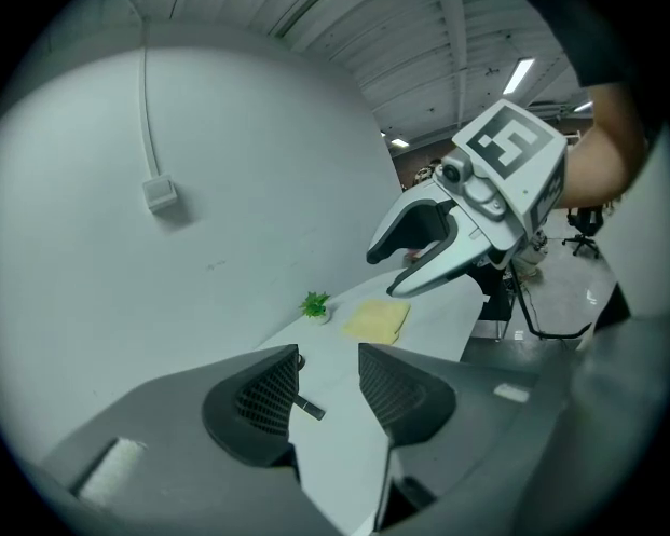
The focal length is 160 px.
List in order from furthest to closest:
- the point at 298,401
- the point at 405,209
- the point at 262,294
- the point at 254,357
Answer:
the point at 262,294 > the point at 298,401 > the point at 405,209 > the point at 254,357

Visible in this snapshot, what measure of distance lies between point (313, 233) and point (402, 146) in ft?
18.701

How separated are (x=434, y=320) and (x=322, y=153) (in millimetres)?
954

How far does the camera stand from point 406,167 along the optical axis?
4.659 m

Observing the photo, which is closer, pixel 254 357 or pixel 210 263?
pixel 254 357

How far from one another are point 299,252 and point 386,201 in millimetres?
1088

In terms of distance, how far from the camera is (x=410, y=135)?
3.936 m

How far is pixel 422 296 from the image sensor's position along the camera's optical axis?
471mm

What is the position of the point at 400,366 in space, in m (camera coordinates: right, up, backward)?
(0.032, -0.047, -0.068)

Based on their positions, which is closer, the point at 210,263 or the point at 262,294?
the point at 210,263

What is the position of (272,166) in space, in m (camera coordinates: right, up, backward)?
(-0.257, 0.422, -0.585)

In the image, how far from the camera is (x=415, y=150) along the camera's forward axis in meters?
4.470

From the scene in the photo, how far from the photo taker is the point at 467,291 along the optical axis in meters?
0.401

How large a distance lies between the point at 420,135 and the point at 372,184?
16.625 ft

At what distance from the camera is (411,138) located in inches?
164.22

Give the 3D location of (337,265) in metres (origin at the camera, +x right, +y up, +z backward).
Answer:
(0.011, 0.011, -0.846)

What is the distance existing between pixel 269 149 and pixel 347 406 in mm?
885

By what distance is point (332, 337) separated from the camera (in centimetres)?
45.4

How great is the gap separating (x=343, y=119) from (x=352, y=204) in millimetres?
755

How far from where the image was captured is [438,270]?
0.125m

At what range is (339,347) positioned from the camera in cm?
40.8

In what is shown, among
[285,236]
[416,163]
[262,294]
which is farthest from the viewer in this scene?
[416,163]

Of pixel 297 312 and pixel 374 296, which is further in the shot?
pixel 297 312
